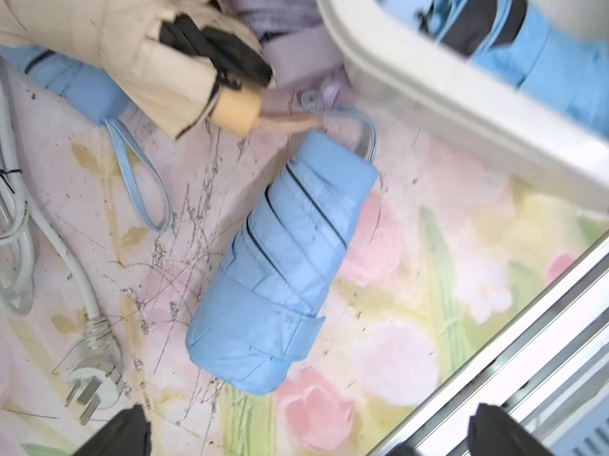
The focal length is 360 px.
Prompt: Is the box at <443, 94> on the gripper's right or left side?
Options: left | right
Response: right

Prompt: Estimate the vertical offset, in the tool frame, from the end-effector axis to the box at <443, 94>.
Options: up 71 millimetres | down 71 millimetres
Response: up 71 millimetres

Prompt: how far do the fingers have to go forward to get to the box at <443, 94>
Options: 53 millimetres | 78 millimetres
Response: 53 millimetres

